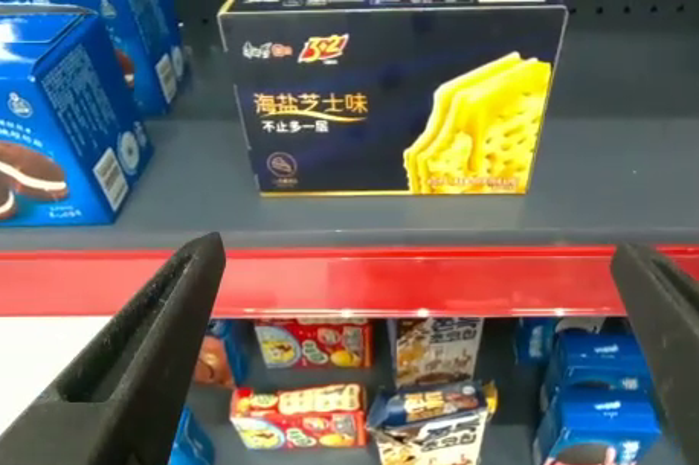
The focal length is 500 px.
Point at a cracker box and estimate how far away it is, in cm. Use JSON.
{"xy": [394, 105], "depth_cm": 25.2}
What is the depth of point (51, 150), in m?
0.244
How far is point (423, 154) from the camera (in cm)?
27.2
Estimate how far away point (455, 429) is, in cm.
48.6
